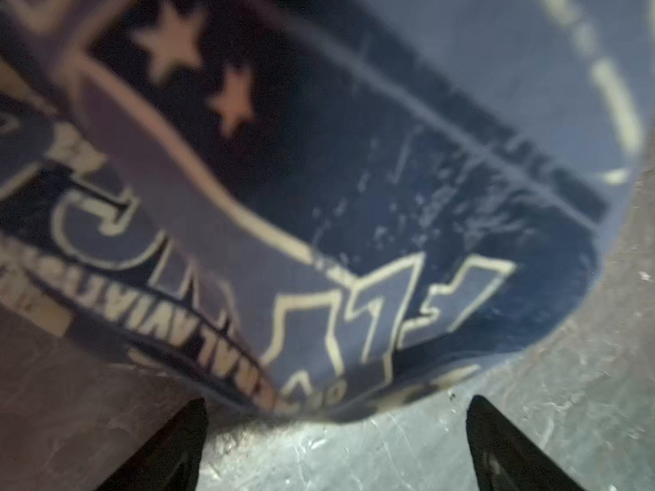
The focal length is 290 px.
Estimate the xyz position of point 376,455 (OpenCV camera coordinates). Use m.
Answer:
(0.022, 0.086, 0.128)

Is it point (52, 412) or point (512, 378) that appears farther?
point (512, 378)

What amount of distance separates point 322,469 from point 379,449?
0.086 ft

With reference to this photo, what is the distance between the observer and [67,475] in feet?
0.317

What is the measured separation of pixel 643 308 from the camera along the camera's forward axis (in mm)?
183

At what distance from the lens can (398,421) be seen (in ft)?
0.429

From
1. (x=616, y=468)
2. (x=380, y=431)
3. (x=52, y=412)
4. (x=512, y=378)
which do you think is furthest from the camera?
(x=616, y=468)

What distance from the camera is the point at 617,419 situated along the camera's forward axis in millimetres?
176

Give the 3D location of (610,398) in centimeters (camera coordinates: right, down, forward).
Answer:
(17.5, 8.8, 17.4)

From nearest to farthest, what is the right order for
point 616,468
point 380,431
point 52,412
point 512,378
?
point 52,412
point 380,431
point 512,378
point 616,468

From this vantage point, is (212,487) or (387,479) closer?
(212,487)

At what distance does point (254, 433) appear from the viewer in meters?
0.113

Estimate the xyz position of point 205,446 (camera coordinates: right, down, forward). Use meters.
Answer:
(-0.044, 0.068, 0.108)

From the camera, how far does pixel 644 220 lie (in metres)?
0.183

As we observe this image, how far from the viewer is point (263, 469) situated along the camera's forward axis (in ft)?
0.374

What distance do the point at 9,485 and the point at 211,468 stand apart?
0.188ft

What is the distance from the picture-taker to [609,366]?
17.4 centimetres

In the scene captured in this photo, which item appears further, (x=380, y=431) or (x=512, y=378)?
(x=512, y=378)

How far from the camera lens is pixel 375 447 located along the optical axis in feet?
0.418

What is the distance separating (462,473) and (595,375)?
0.104m

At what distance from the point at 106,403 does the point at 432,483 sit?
13.9 cm

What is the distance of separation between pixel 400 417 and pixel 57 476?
0.124 m
